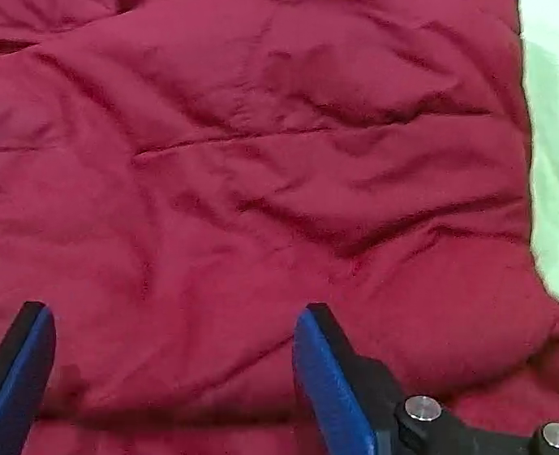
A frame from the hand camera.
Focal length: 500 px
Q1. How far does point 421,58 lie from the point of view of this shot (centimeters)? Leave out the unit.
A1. 15.6

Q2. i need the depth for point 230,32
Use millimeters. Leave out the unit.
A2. 169

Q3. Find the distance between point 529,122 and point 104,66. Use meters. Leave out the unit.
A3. 0.165

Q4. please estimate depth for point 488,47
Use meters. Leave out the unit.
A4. 0.165

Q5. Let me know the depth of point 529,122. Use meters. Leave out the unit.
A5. 0.172

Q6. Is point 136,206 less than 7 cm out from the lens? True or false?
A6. false

